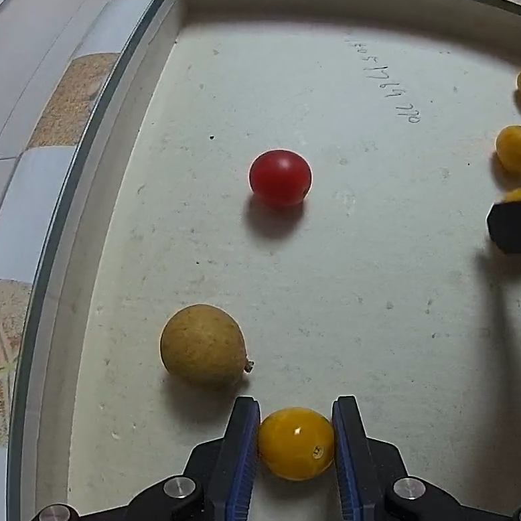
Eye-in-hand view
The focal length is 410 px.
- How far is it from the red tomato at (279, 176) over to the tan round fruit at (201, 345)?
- 2.4 inches.
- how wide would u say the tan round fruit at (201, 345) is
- 1.0 inches.
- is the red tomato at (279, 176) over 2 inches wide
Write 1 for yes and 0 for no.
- 0
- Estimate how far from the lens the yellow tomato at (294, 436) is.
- 4.3 inches.
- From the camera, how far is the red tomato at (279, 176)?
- 5.3 inches.
